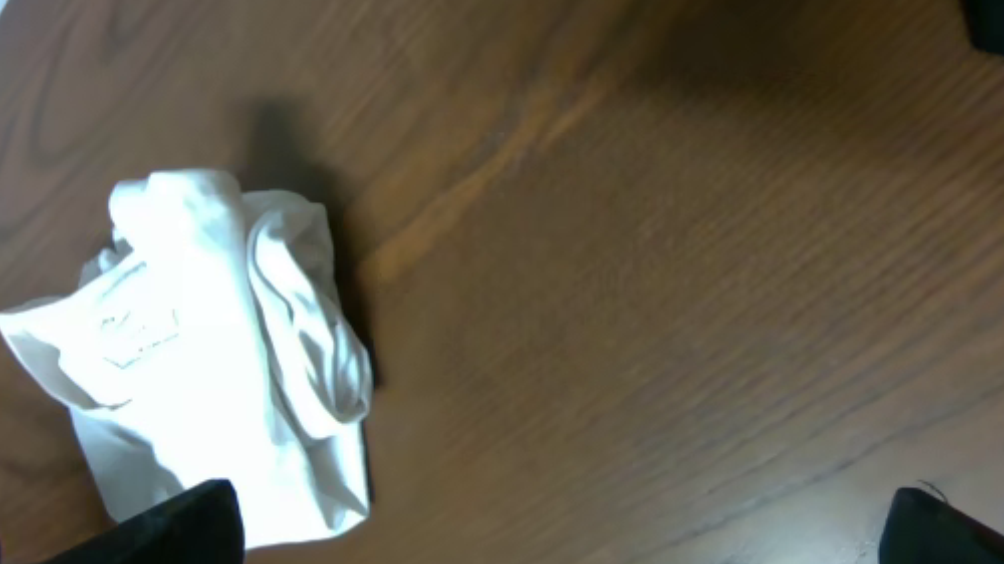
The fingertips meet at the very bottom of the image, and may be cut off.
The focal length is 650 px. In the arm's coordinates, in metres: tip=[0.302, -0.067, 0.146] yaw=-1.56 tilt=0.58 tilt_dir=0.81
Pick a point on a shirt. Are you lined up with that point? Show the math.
Shirt: at (227, 374)
Spot straight below the gripper: (750, 382)
Offset right in the image ~ -0.201 m
Offset up in the image ~ -0.004 m
Image right, in the arm's axes = (cos(yaw), sin(yaw)) = (cos(-1.56), sin(-1.56)) = (0.011, -1.000)
Image up, in the arm's axes = (-sin(yaw), cos(yaw)) = (1.000, 0.011)
Move = offset right * image right + offset up * image up = -0.201 * (0.011, -1.000) + (-0.004) * (1.000, 0.011) = (-0.006, 0.201) m
New position = tip + move = (0.302, -0.067) + (-0.006, 0.201) = (0.296, 0.134) m
Length of the move = sqrt((-0.006)**2 + 0.201**2) = 0.201 m
Lined up (within 0.02 m)? 0.201 >= 0.02, so no
